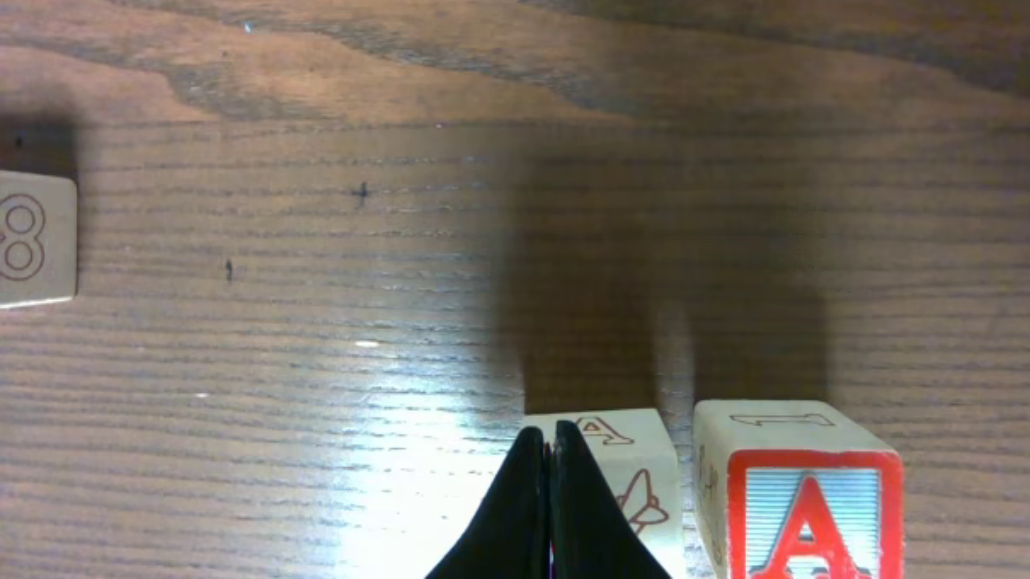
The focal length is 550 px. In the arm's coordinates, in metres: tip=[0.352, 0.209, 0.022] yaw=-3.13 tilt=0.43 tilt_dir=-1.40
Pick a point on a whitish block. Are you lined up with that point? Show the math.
Whitish block: at (625, 435)
Going straight down, the gripper lands at: (550, 420)
Error right in the picture ≈ 0.016 m
Error up in the picture ≈ 0.001 m
Picture right, in the arm's axes = (cos(yaw), sin(yaw)) = (cos(-3.13), sin(-3.13)) = (-1.000, -0.012)
Picture up, in the arm's axes = (-sin(yaw), cos(yaw)) = (0.012, -1.000)
Move = error right × picture right + error up × picture up = 0.016 × (-1.000, -0.012) + 0.001 × (0.012, -1.000) = (-0.016, -0.001) m
Goal = tip + move = (0.352, 0.209) + (-0.016, -0.001) = (0.336, 0.208) m
Distance to move = √((-0.016)² + (-0.001)²) = 0.016 m
Lined up (within 0.02 m)? 0.016 < 0.02, so yes
